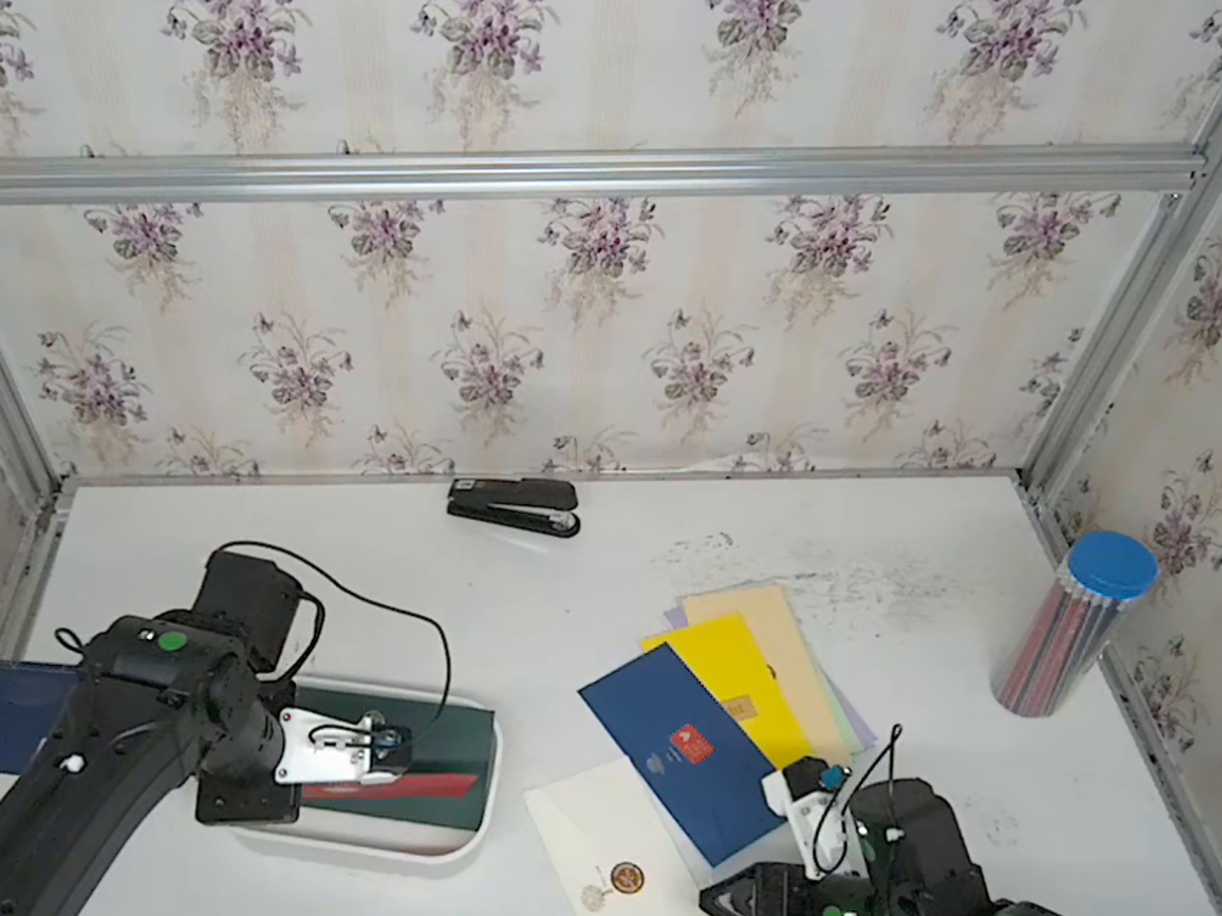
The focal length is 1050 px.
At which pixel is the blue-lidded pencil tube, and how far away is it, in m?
(1051, 648), 0.953 m
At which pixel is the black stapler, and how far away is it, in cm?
(537, 504), 118.3 cm
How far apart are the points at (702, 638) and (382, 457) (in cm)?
44.0
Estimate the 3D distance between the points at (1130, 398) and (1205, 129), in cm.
28.1
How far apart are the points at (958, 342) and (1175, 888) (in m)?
0.584
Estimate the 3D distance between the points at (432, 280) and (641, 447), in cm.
32.5
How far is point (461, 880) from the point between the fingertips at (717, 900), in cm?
22.0
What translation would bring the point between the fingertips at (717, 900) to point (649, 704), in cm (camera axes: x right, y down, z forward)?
-3.2, -14.0, 17.6
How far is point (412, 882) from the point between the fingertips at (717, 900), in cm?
26.0
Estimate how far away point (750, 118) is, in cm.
96.4
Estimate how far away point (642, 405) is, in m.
1.208
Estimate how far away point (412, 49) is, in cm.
91.0
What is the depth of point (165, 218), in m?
1.023
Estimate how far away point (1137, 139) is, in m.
0.972
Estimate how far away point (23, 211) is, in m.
1.006
